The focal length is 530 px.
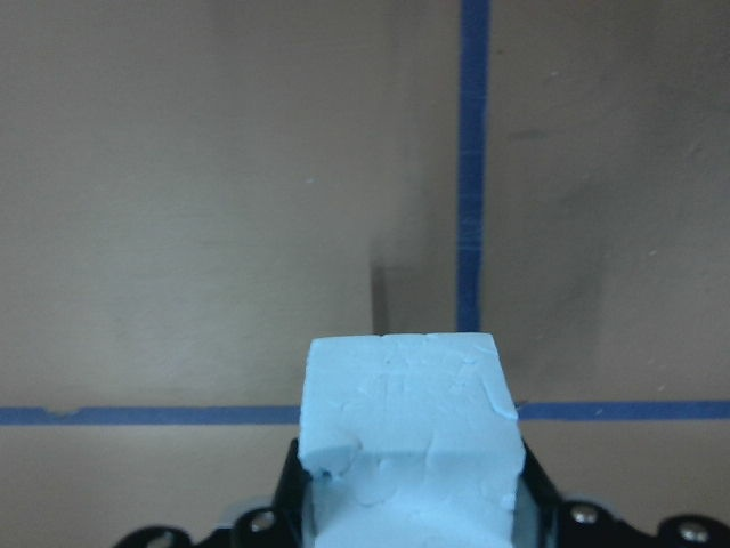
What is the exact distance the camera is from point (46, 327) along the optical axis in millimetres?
222

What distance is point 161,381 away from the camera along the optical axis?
0.23 m

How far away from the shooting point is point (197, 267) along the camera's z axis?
21.1cm

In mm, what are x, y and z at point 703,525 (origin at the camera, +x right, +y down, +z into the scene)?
(64, 48, 101)

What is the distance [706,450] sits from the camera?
23.4cm

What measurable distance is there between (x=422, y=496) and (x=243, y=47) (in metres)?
0.15

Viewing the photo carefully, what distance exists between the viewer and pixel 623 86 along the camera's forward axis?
18.3 cm

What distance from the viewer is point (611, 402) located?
8.92 inches

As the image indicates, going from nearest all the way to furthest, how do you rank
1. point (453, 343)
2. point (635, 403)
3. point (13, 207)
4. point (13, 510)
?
1. point (453, 343)
2. point (13, 207)
3. point (635, 403)
4. point (13, 510)

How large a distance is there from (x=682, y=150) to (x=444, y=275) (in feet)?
0.32

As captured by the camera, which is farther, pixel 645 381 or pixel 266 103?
pixel 645 381

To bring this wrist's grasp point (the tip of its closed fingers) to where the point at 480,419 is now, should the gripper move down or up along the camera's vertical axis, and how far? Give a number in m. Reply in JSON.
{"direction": "up", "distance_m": 0.020}

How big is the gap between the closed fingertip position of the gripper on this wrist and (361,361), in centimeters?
3.4

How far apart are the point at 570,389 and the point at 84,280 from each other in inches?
8.11

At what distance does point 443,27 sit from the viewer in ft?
0.58

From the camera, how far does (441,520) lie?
13.7cm

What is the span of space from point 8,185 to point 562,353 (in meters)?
0.23

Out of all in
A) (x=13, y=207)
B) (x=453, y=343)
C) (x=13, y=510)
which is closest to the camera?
(x=453, y=343)

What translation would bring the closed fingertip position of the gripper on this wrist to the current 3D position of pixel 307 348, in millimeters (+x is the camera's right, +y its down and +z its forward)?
(-37, -26, 62)

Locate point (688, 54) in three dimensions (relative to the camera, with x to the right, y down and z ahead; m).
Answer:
(0.109, -0.074, 0.178)

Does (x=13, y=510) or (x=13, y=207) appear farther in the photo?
(x=13, y=510)

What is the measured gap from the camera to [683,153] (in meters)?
0.19

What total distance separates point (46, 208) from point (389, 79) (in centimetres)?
14.0

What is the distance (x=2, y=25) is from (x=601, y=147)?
21.4 centimetres

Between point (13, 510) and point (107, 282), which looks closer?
point (107, 282)

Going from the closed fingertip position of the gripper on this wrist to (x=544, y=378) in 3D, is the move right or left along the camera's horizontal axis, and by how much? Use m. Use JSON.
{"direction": "right", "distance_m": 0.063}

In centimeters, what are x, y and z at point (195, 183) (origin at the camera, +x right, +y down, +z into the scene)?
(-6.4, -3.4, 19.9)
